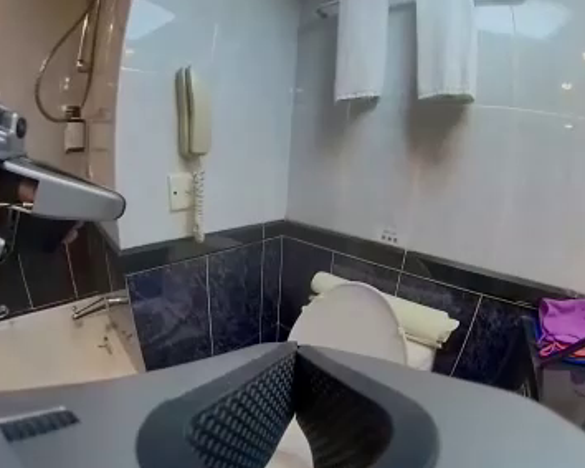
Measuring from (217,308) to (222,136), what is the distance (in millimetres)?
538

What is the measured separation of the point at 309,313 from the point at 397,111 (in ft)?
1.983

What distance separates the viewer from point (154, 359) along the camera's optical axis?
2.113 feet

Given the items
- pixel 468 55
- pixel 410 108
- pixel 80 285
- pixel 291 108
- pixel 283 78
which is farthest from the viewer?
pixel 80 285

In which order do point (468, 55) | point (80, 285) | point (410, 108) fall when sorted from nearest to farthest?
point (468, 55) → point (410, 108) → point (80, 285)

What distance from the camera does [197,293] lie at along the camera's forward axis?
717 millimetres

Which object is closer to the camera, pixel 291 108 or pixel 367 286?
pixel 367 286

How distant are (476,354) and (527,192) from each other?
459 mm

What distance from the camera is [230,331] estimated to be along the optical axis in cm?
86.4

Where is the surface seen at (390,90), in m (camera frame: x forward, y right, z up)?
(0.605, 0.275, 0.401)

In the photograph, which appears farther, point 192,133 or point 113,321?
point 113,321

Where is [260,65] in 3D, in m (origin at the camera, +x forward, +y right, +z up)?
(0.676, -0.103, 0.522)

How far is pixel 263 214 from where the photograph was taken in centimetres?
85.5

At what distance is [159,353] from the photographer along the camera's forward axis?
2.144 ft

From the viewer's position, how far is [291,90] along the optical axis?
80.4 cm

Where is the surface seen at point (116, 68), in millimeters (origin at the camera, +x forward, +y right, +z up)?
(416, -388, 355)

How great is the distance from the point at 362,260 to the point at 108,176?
2.425 feet

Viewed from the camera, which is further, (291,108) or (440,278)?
(291,108)

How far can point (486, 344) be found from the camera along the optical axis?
55.4 cm

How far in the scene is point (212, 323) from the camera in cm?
78.8

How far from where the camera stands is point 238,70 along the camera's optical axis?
62.7 cm

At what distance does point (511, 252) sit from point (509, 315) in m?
0.170

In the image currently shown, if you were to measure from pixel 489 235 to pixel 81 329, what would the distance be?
4.839ft
